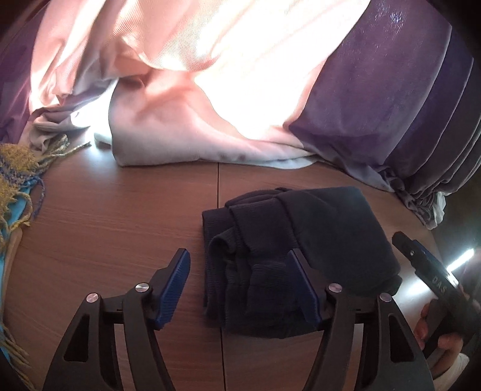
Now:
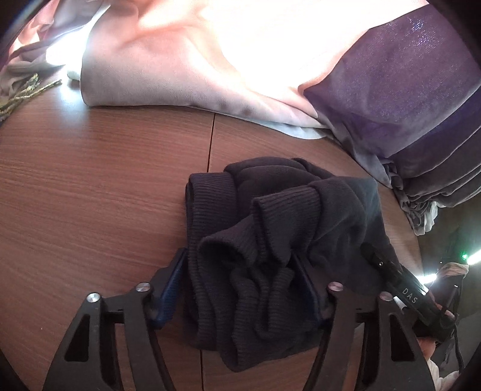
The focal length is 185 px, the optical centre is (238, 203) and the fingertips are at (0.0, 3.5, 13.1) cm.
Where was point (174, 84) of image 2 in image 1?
[183, 144]
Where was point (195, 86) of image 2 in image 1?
[199, 143]
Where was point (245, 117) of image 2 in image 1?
[242, 161]
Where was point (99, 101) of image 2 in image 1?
[129, 162]
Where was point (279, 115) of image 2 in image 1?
[268, 154]
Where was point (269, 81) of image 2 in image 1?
[257, 126]
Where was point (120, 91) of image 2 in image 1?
[145, 154]
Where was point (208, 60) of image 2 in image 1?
[205, 120]
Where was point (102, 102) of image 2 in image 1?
[132, 162]
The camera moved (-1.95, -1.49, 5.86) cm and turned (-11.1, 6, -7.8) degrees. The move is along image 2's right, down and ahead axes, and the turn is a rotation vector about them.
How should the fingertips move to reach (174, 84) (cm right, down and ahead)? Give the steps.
Same point in image 1: (183, 144)
Lens distortion: too large to triangulate
Depth ~ 14.7 cm
Right of the camera ~ -6.3 cm
Down from the camera ~ -11.8 cm
From the fingertips = (right, down, depth) - fingertips = (-6.3, -11.8, 14.7) - (0.0, 3.5, 13.1) = (-6.3, -15.3, 1.6) cm
Between the fingers? no
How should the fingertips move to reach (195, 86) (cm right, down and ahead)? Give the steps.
Same point in image 1: (199, 143)
Lens distortion: too large to triangulate
Depth ~ 15.9 cm
Right of the camera ~ -4.5 cm
Down from the camera ~ -12.0 cm
From the fingertips = (right, down, depth) - fingertips = (-4.5, -12.0, 15.9) - (0.0, 3.5, 13.1) = (-4.5, -15.5, 2.8) cm
Between the fingers? no
